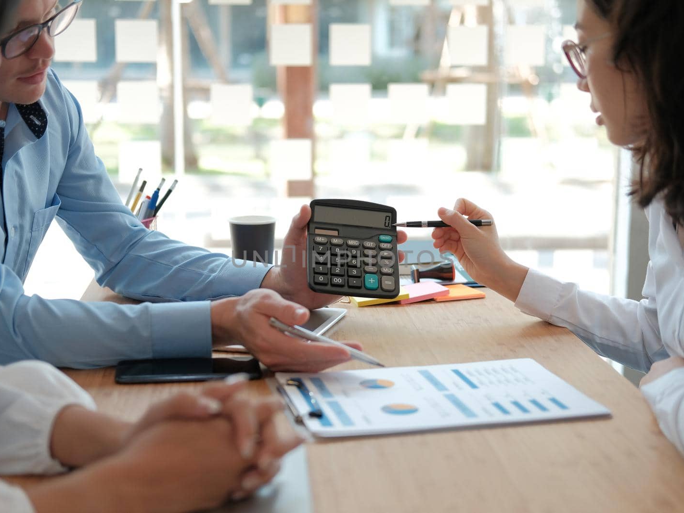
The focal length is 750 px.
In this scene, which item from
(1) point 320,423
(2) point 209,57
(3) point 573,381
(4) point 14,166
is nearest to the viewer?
(1) point 320,423

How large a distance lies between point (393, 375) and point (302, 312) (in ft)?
0.52

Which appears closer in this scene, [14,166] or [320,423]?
[320,423]

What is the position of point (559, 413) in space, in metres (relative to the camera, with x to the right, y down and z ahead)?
(0.27, 0.19, 0.94)

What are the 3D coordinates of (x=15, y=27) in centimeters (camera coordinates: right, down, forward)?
(-55, -38, 126)

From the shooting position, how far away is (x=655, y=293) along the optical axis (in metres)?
1.33

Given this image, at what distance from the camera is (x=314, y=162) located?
8.65ft

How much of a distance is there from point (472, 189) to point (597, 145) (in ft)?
1.92

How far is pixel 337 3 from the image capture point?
8.26 feet

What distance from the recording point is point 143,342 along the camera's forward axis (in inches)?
44.8

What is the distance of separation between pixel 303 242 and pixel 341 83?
4.29 feet

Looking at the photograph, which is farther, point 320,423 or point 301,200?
point 301,200

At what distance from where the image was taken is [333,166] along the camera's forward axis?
8.84ft

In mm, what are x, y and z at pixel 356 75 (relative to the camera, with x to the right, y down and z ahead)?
(50, -623, 2594)

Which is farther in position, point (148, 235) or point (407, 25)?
point (407, 25)

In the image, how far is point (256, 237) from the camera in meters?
1.67

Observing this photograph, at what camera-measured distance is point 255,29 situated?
253 cm

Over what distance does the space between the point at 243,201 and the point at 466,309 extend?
1.48 meters

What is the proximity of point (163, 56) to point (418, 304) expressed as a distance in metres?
1.50

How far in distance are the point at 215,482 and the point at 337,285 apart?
2.06 ft

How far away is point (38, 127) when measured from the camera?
143cm

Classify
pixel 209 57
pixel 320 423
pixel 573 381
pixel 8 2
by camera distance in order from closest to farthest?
1. pixel 8 2
2. pixel 320 423
3. pixel 573 381
4. pixel 209 57

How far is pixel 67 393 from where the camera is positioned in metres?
0.87
